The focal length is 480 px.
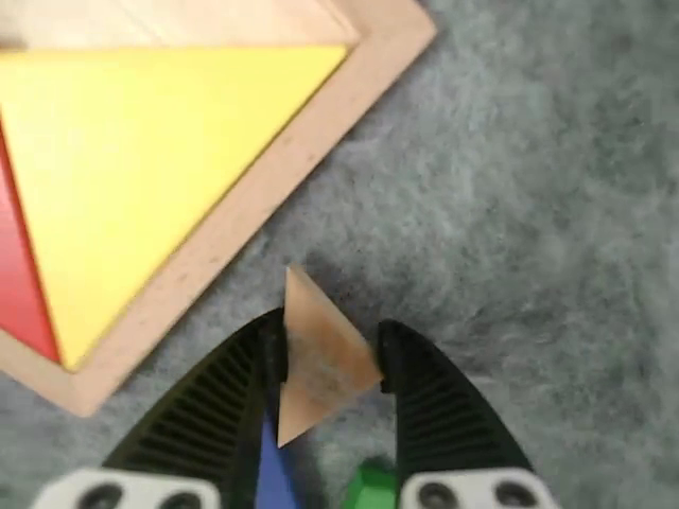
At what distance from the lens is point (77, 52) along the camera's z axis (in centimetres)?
11.5

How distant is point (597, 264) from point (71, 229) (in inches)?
5.75

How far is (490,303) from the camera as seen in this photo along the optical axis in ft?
0.467

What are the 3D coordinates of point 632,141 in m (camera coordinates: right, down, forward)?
(0.080, -0.029, 0.130)

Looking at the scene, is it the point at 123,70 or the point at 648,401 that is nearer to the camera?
the point at 123,70

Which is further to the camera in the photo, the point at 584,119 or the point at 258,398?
the point at 584,119

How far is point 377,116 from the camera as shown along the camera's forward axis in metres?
0.125

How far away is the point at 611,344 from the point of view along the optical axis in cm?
14.8

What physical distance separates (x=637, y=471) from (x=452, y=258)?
10.4cm

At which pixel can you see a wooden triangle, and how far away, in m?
[318, 366], 0.121 m

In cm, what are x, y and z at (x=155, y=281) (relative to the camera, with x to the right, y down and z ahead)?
(-4.9, 0.9, 13.1)

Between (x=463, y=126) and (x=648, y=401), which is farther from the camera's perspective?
(x=648, y=401)

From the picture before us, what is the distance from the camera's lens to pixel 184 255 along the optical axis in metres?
0.129

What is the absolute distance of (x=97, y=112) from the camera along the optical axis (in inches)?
4.64

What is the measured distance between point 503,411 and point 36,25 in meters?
0.168

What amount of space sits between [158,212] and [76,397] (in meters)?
0.061

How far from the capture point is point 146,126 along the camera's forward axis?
0.392 feet

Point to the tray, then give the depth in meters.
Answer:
(276, 168), 0.122 meters

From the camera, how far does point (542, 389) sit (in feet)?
0.499
